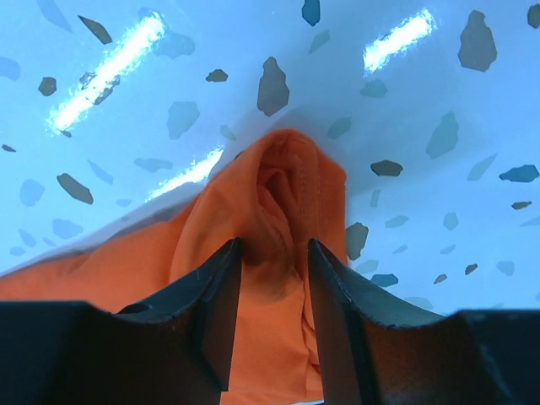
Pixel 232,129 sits 14.3 centimetres from the camera.
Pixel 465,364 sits 3.1 centimetres from the camera.
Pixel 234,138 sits 14.5 centimetres from the camera.
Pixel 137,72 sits 13.1 centimetres from the camera.
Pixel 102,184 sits 16.7 centimetres from the camera.
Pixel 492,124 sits 13.2 centimetres from the camera.
